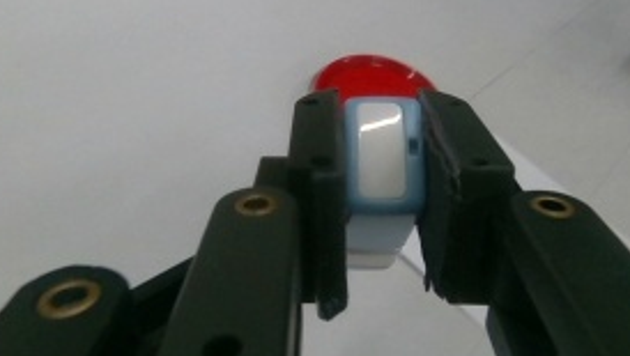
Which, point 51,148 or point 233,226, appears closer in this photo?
point 233,226

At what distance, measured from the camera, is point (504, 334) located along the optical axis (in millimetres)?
80

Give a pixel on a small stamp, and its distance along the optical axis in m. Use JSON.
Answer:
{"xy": [382, 166], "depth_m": 0.103}

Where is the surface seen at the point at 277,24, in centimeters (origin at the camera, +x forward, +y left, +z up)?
(32.1, 2.4, 9.9)

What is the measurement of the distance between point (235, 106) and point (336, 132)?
0.593 ft

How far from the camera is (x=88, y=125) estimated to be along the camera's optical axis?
24.7cm

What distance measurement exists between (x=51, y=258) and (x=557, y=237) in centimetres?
19.6

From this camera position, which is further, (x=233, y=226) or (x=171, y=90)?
(x=171, y=90)

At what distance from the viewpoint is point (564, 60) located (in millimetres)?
357

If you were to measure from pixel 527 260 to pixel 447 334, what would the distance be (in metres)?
0.154

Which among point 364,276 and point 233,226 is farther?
point 364,276

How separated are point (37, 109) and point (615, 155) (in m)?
0.328

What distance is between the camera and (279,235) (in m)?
0.072

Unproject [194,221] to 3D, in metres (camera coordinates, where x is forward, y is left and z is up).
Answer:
(0.225, 0.053, -0.020)

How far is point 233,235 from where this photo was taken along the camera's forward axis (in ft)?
0.237

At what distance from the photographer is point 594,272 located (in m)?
0.062

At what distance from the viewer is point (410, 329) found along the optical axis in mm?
211

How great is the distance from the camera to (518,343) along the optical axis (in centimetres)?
7.7
